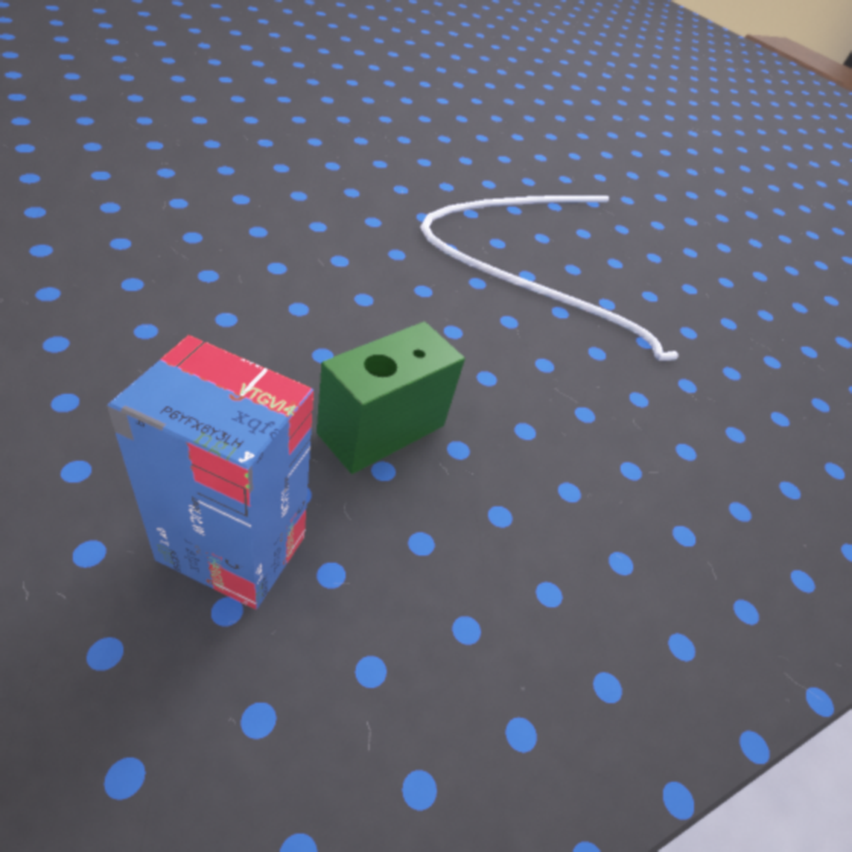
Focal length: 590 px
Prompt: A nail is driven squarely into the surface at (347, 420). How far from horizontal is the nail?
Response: 0°.

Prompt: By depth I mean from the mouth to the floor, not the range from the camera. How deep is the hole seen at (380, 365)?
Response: 0.4 inches.

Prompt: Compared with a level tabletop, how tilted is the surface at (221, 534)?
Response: 90°.

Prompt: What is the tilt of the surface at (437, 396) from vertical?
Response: 0°.

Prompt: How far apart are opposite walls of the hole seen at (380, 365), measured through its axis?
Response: 0.6 inches.

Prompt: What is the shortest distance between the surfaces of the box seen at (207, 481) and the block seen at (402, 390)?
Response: 1.6 inches.

